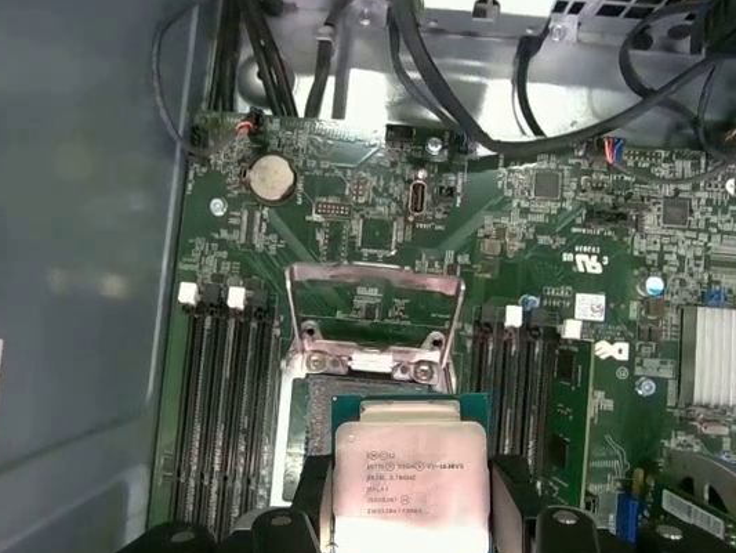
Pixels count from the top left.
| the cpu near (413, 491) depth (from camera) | 153 millimetres |
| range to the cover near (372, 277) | 243 millimetres |
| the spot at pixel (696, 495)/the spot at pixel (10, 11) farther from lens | The spot at pixel (696, 495) |
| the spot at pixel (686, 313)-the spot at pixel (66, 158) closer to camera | The spot at pixel (66, 158) |
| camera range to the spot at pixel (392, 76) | 263 millimetres |
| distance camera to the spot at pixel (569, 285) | 240 millimetres |
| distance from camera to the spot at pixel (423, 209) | 233 millimetres |
